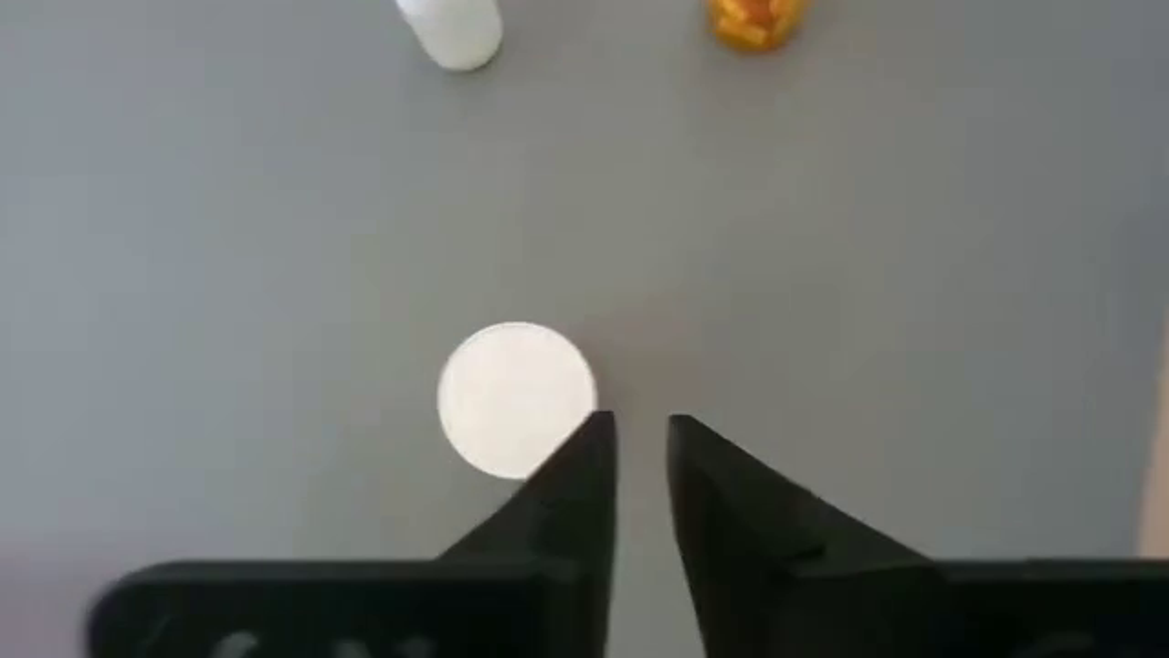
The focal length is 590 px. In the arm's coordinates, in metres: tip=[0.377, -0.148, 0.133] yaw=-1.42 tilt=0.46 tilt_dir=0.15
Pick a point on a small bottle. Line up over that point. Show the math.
Small bottle: at (472, 39)
Spot straight below the gripper: (616, 418)
Offset right in the picture ≈ -0.053 m
Offset up in the picture ≈ 0.142 m
Picture right, in the arm's axes = (cos(yaw), sin(yaw)) = (cos(-1.42), sin(-1.42)) = (0.150, -0.989)
Picture up, in the arm's axes = (-sin(yaw), cos(yaw)) = (0.989, 0.150)
Move = offset right × picture right + offset up × picture up = -0.053 × (0.150, -0.989) + 0.142 × (0.989, 0.150) = (0.132, 0.074) m
Target = tip + move = (0.377, -0.148) + (0.132, 0.074) = (0.509, -0.074) m
Length of the move = √(0.132² + 0.074²) = 0.151 m
Lined up to begin with (within 0.02 m)? 0.151 ≥ 0.02, so no
